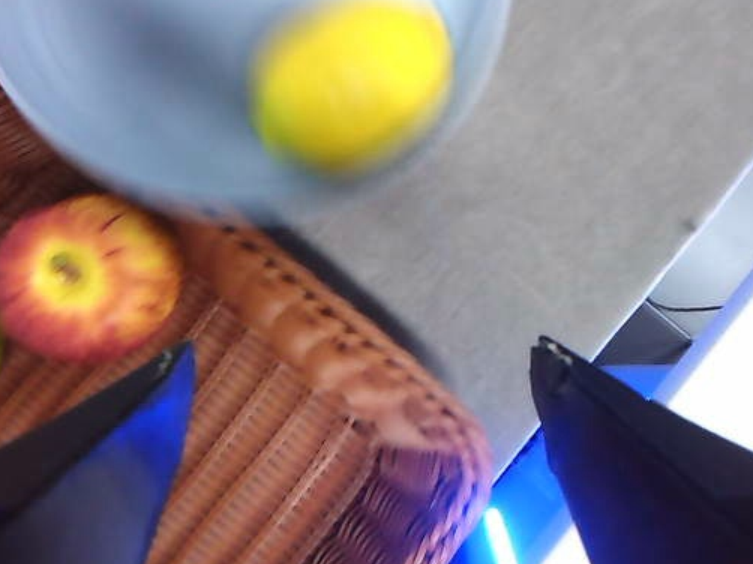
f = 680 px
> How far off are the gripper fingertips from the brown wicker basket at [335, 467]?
~0.217 meters
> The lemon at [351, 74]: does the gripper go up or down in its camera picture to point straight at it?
up
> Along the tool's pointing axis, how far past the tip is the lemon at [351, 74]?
~0.115 meters
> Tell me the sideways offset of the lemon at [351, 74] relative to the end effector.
0.004 meters left
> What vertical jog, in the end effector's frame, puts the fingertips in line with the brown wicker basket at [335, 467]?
0.153 meters down
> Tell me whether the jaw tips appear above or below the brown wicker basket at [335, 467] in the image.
above
